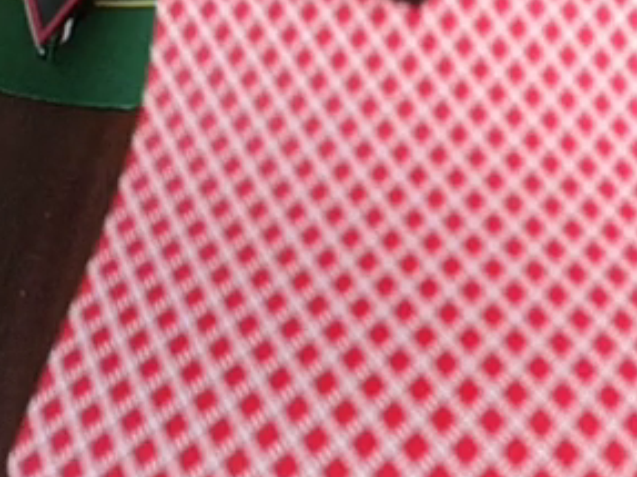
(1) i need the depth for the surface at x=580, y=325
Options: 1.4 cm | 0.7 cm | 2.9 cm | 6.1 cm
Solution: 6.1 cm
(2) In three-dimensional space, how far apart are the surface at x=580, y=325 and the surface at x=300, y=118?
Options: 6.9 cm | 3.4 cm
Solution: 3.4 cm
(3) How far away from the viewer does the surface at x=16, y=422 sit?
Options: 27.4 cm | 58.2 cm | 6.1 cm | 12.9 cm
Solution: 27.4 cm
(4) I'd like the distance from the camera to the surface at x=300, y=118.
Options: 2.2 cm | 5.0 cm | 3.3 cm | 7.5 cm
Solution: 7.5 cm
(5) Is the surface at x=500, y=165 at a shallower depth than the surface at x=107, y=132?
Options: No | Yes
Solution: Yes
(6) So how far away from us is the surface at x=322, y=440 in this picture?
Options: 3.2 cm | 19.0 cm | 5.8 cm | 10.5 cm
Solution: 5.8 cm
